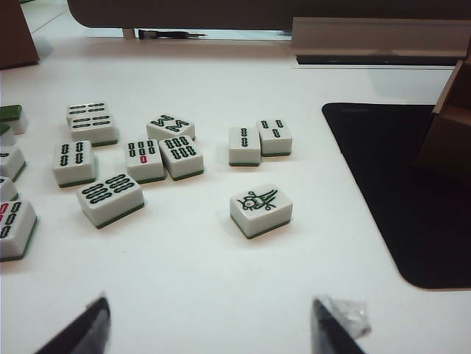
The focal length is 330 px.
Q1. Do you know how wide the bird-marked tile is, in m? Just the number.
A1. 0.050

Q2. What's the as-the-crow-flies distance from the mat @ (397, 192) to the box @ (449, 125), in m? Just the number.
A2. 0.076

